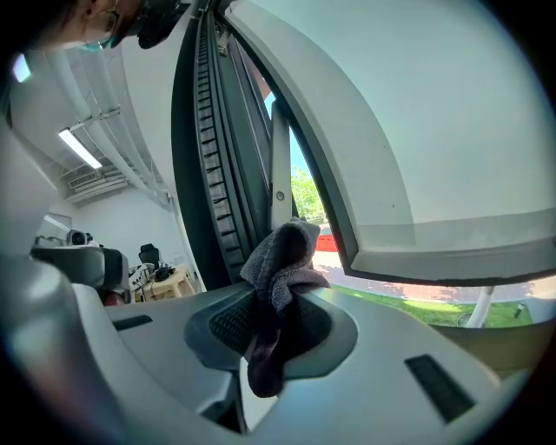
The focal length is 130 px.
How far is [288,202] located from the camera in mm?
159

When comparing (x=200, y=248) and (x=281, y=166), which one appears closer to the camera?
(x=200, y=248)

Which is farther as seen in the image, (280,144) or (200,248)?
(280,144)

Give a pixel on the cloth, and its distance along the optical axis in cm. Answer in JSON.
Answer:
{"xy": [280, 262], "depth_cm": 8.4}

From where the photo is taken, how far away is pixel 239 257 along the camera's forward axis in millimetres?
113

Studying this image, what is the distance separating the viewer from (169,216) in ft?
9.45

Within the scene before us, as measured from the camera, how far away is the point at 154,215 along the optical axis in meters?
2.67

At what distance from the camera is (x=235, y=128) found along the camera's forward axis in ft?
0.39

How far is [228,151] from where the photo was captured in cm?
11.3

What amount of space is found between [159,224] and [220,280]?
3.97 meters

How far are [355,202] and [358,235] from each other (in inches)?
2.21

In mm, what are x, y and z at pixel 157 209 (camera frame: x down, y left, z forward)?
(-236, 3076, 2717)

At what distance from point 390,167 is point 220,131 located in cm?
20.4

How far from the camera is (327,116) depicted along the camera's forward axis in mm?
164

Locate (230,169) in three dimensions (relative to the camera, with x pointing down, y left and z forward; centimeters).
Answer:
(-4.6, 4.3, 11.5)

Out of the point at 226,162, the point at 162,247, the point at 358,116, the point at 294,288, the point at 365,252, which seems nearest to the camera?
the point at 294,288

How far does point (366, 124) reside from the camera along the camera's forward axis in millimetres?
132

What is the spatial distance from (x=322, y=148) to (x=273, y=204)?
0.13m
